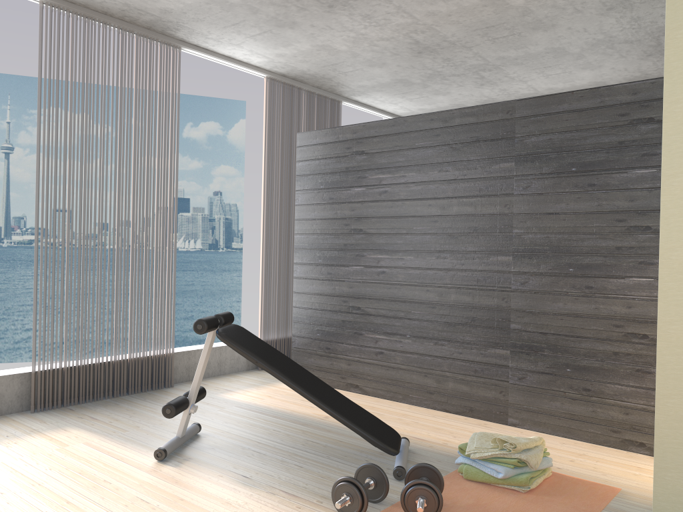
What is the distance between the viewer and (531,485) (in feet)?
9.12

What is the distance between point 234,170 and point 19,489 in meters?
32.3

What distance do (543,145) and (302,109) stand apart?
2781mm

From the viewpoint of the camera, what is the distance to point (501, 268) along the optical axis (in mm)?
3928

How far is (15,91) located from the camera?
30.1 meters

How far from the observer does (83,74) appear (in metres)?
4.13

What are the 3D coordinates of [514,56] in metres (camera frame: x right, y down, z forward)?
(1.43, -1.65, 4.88)

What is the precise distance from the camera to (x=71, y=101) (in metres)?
4.07

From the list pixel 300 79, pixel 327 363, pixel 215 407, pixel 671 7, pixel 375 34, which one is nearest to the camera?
pixel 671 7

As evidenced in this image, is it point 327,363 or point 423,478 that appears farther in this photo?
point 327,363

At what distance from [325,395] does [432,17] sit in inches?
106

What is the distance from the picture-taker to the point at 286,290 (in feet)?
18.8

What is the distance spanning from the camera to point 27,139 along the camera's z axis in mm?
30374

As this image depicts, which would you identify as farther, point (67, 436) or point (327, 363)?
point (327, 363)

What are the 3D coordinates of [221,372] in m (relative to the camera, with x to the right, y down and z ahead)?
(-1.06, 1.03, 5.24)

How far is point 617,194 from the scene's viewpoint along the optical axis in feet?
11.4

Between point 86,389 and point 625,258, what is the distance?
3.69 m

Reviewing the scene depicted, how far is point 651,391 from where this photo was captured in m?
3.35

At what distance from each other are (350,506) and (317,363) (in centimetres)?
252

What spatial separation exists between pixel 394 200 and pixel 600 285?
1.60 m

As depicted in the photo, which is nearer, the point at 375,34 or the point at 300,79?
the point at 375,34

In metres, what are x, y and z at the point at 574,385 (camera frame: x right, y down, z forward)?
(1.43, 0.79, 3.62)

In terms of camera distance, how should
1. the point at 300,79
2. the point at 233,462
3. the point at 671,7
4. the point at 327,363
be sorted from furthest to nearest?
the point at 300,79
the point at 327,363
the point at 233,462
the point at 671,7
